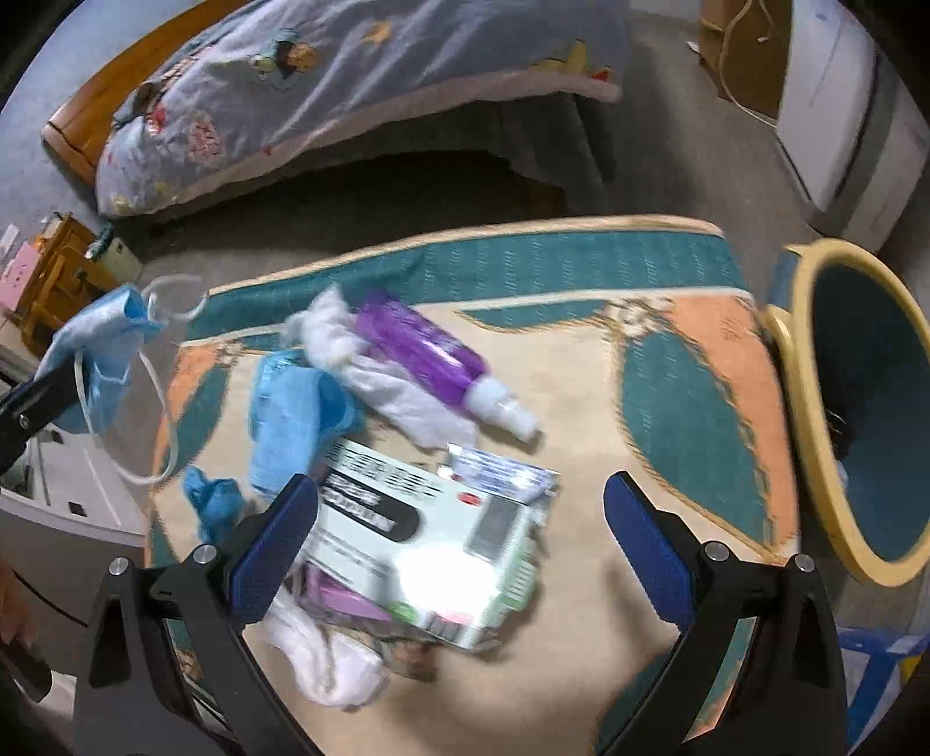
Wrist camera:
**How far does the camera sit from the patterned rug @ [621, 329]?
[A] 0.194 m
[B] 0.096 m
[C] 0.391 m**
A

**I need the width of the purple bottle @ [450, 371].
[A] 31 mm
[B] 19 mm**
A

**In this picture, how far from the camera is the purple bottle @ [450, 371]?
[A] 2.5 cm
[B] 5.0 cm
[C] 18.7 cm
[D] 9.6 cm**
C

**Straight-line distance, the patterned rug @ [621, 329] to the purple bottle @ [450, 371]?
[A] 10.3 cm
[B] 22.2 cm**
A

